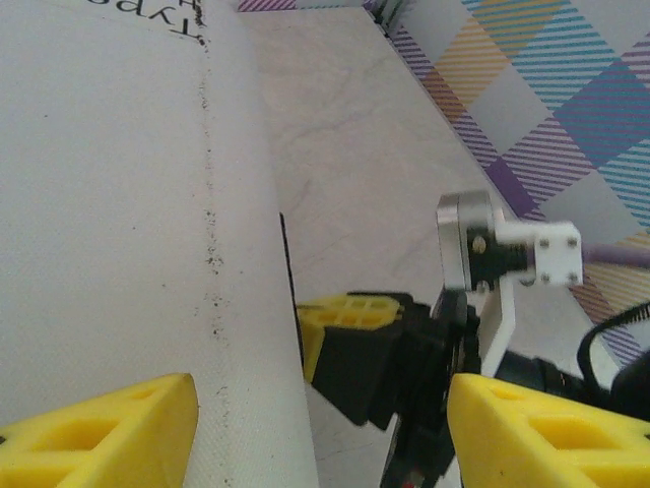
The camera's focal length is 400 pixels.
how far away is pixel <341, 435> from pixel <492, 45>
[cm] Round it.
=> 52 cm
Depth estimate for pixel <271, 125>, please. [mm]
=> 425 mm
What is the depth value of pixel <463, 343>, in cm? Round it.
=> 19 cm
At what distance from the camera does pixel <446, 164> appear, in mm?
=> 499 mm
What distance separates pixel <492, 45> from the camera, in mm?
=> 528 mm
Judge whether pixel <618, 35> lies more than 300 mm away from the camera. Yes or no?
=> yes
